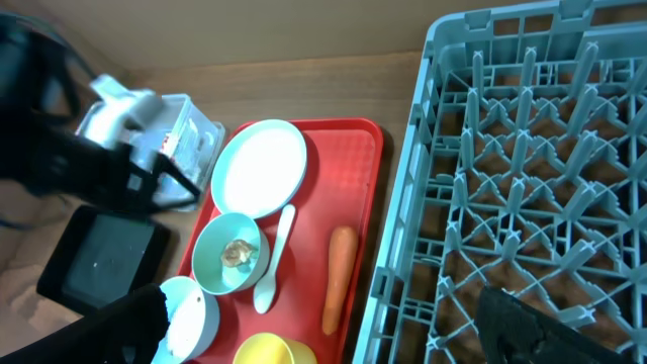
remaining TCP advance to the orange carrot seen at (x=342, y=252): 262 mm.
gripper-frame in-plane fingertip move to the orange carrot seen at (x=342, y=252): Right: 25 mm and down: 178 mm.
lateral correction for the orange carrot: Right.
